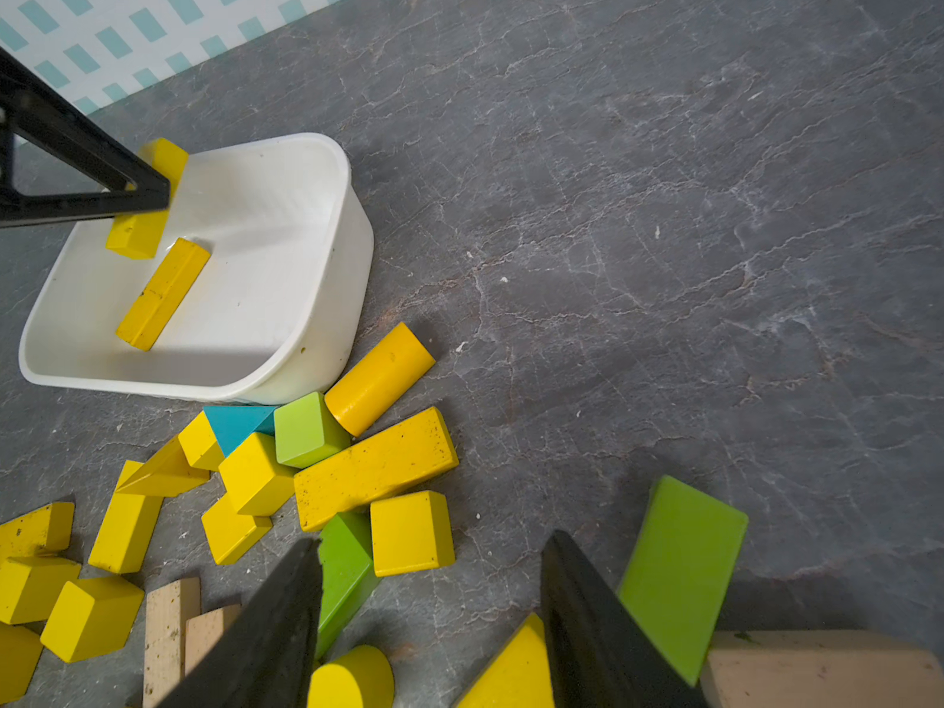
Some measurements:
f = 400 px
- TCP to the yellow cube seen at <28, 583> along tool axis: 0.091 m.
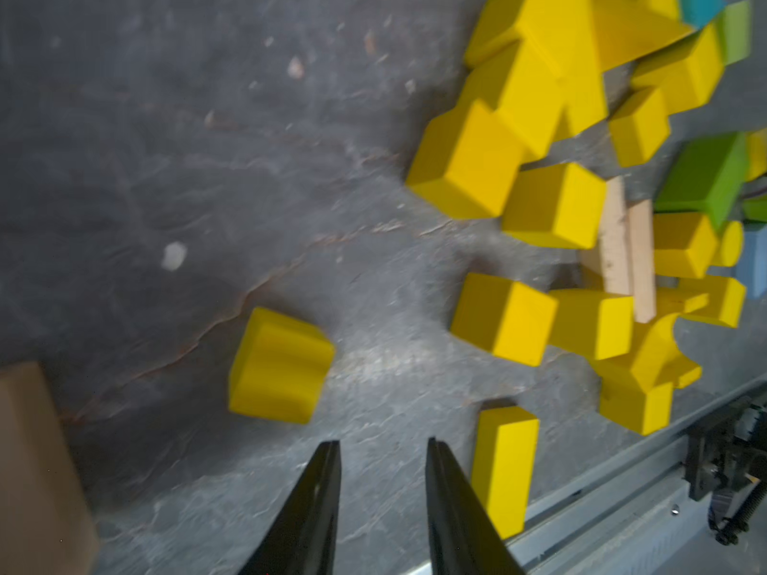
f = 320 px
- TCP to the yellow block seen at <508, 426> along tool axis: 0.049 m.
